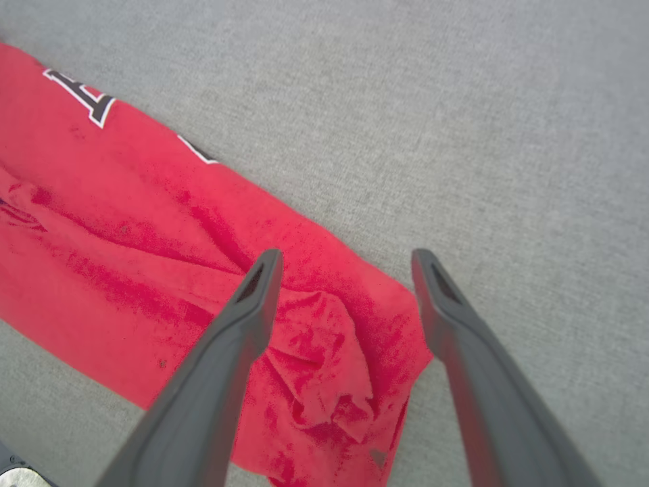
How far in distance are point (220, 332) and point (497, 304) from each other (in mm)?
138

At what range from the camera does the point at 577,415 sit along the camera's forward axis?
0.143 meters

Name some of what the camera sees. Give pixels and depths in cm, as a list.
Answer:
- crumpled hem (316, 366): 15.4 cm

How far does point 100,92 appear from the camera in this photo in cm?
21.9

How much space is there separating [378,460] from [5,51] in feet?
1.158

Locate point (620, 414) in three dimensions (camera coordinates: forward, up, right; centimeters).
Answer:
(14.1, -8.0, 13.7)

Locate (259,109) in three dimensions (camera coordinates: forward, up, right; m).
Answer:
(0.206, 0.084, -0.041)

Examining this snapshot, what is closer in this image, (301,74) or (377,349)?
(377,349)

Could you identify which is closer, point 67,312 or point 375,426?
point 375,426

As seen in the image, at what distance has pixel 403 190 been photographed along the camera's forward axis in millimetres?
181

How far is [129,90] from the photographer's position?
0.732 ft

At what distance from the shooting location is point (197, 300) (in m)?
0.171

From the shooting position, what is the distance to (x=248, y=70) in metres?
0.217

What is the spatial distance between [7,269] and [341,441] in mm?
205

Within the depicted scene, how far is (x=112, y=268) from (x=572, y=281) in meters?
0.241

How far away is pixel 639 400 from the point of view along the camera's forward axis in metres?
0.141

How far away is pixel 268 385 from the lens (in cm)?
15.9

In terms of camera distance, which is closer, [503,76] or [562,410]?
[562,410]
